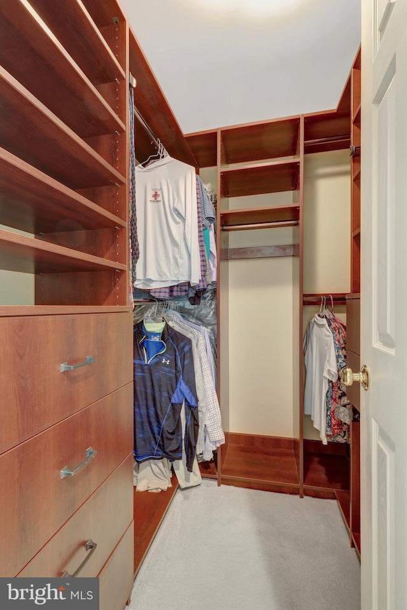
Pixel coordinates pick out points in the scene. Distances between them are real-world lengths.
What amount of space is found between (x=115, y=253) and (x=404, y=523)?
3.81 feet

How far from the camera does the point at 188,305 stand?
7.29ft

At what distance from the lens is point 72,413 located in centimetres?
85

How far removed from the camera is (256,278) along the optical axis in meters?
2.48

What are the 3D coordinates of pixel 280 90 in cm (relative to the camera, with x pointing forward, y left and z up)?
(183, -49, 135)

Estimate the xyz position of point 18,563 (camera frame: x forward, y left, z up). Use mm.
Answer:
(661, 418, -584)

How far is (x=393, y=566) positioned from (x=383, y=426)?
0.28m

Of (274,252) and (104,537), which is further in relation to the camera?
(274,252)

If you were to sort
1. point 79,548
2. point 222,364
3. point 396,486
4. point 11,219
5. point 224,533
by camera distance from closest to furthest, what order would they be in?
point 396,486, point 79,548, point 11,219, point 224,533, point 222,364

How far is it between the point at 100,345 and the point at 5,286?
481 millimetres

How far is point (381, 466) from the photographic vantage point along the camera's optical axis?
28.0 inches

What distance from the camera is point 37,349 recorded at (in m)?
0.73

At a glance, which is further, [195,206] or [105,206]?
[195,206]

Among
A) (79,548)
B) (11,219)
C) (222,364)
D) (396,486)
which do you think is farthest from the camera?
(222,364)

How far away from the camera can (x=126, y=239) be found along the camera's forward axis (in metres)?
1.18

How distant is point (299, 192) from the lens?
6.30ft

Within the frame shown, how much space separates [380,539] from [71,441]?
84 centimetres

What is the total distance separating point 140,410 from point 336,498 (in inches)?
53.1

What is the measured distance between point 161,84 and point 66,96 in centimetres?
104

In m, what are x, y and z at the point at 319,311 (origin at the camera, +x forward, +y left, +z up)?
(2.32, -0.92, -0.05)

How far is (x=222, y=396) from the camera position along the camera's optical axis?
2.17m

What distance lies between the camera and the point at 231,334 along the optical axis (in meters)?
2.54

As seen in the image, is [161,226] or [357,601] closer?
[357,601]
